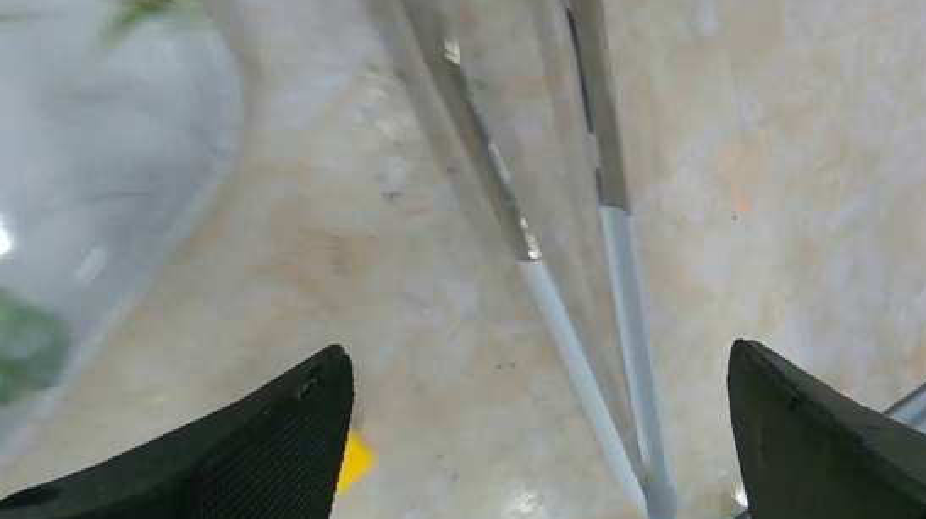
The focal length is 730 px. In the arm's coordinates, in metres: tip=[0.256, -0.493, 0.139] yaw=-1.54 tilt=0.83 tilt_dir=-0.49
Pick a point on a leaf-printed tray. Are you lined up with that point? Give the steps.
Leaf-printed tray: at (27, 78)
Going straight down, the gripper lands at: (368, 263)
Offset right in the picture ≈ -0.094 m
Offset up in the picture ≈ 0.060 m
Picture right, in the arm's axes = (cos(yaw), sin(yaw)) = (cos(-1.54), sin(-1.54)) = (0.031, -1.000)
Picture up, in the arm's axes = (-sin(yaw), cos(yaw)) = (1.000, 0.031)
Move = offset right × picture right + offset up × picture up = -0.094 × (0.031, -1.000) + 0.060 × (1.000, 0.031) = (0.057, 0.096) m
New position = tip + move = (0.256, -0.493) + (0.057, 0.096) = (0.313, -0.397) m
Distance to move = √(0.057² + 0.096²) = 0.112 m
Lined up (within 0.02 m)? 0.112 ≥ 0.02, so no
